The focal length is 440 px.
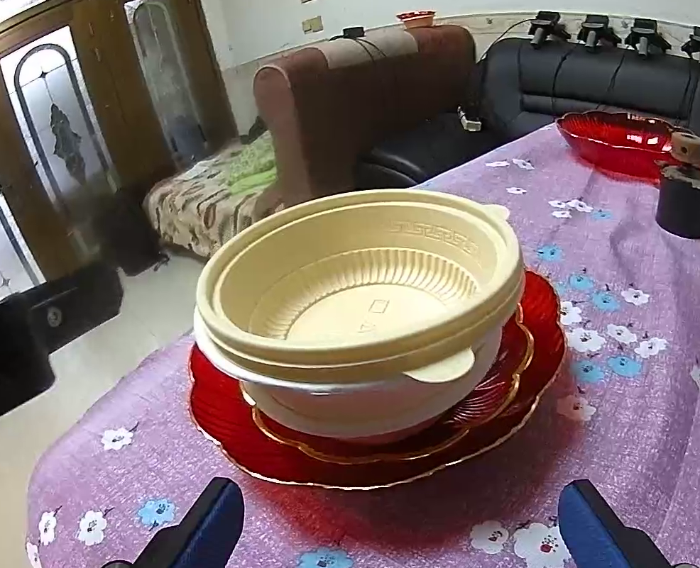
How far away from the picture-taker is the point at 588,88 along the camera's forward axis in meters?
1.21

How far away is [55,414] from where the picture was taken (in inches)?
62.68

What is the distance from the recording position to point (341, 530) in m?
0.17

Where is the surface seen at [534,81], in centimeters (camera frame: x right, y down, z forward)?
(62.5, -75.8, 134.7)

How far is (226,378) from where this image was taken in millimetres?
230

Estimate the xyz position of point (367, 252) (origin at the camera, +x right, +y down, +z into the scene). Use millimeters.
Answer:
(10, -18, 252)

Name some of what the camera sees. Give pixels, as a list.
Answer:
- red glass bowl (618, 140)

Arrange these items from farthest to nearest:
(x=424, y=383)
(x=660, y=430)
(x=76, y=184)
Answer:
1. (x=76, y=184)
2. (x=660, y=430)
3. (x=424, y=383)

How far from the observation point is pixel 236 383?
0.23 m

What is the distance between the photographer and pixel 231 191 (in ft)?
6.16

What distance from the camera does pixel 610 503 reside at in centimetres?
14.7

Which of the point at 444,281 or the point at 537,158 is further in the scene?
the point at 537,158

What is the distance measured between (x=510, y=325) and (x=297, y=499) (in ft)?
0.48

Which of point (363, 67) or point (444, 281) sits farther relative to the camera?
point (363, 67)

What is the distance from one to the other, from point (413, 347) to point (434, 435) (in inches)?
2.46

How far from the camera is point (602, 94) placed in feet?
3.88

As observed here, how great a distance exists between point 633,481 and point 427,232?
0.16 m

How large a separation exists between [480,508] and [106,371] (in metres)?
1.98
